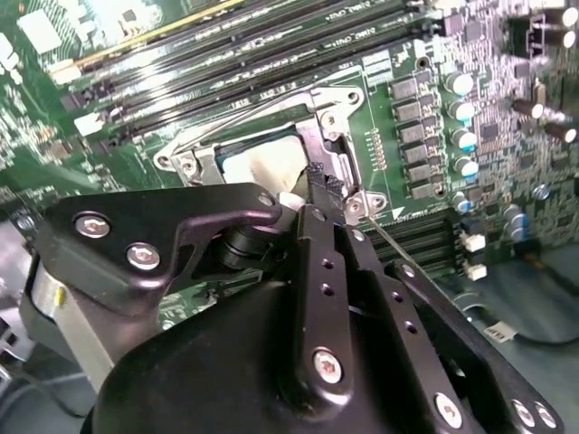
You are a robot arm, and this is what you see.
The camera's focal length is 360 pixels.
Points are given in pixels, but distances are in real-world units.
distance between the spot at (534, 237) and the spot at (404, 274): 0.133 m.
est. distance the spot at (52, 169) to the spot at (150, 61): 0.078 m.
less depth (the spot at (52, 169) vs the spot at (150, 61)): The spot at (150, 61).
